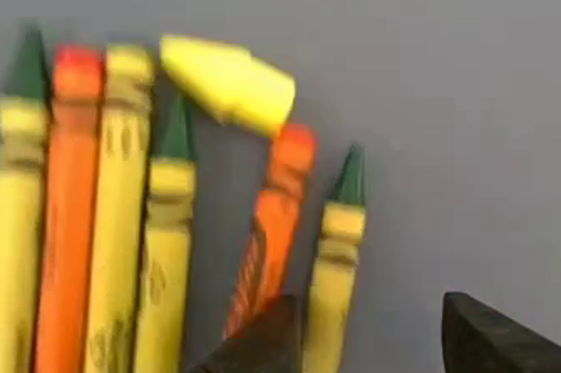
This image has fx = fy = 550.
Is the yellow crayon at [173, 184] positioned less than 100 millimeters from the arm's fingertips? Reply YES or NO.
YES

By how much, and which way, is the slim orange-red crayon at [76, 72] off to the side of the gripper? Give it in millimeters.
left 54

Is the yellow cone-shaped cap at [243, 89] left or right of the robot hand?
left

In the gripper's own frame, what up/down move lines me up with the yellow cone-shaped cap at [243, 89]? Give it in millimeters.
up 46

